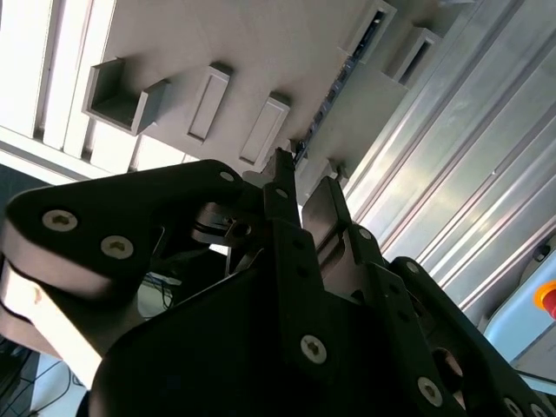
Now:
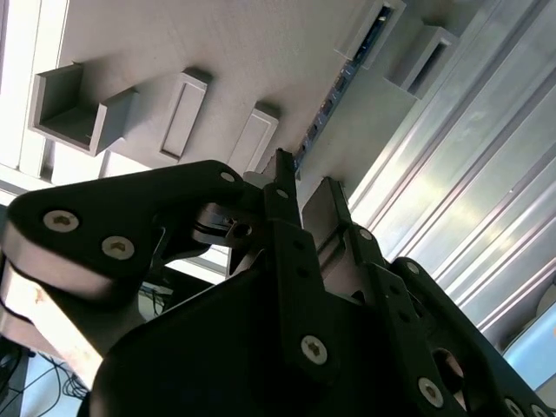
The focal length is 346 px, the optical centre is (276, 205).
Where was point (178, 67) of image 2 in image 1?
[205, 61]
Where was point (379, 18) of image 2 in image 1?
[374, 21]
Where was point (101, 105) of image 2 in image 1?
[143, 92]
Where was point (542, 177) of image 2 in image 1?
[520, 160]
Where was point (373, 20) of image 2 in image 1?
[369, 22]
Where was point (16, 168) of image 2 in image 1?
[61, 150]
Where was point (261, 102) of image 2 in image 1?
[275, 92]
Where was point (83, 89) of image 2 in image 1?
[124, 80]
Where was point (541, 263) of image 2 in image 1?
[522, 240]
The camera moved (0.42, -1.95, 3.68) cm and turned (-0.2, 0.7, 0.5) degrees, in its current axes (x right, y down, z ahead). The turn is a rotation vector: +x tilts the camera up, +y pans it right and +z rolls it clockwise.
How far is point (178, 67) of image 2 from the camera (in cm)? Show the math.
Match in image 1: (205, 61)
Lens distortion: small
With the camera's turn undone = (205, 61) rotated by (0.2, -0.7, -0.5) degrees = (199, 60)
Parallax in x = 199 - 178 = 21 px
Pixels from centre = 199 - 276 = -77 px
Depth = (focal length * move right - pixels from centre * move ahead) / parallax = (346 * 0.42 - (-77) * 3.68) / 21 = (145.32 - (-283.36)) / 21 = 428.68 / 21 = 20.4 cm
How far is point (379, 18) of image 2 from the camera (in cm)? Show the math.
Match in image 1: (374, 21)
Lens distortion: small
With the camera's turn undone = (374, 21) rotated by (0.2, -0.7, -0.5) degrees = (368, 19)
Parallax in x = 368 - 379 = -11 px
Pixels from centre = 368 - 276 = 92 px
Depth = (focal length * move right - pixels from centre * move ahead) / parallax = (346 * 0.42 - 92 * 3.68) / (-11) = (145.32 - 338.56) / (-11) = -193.24 / (-11) = 17.6 cm
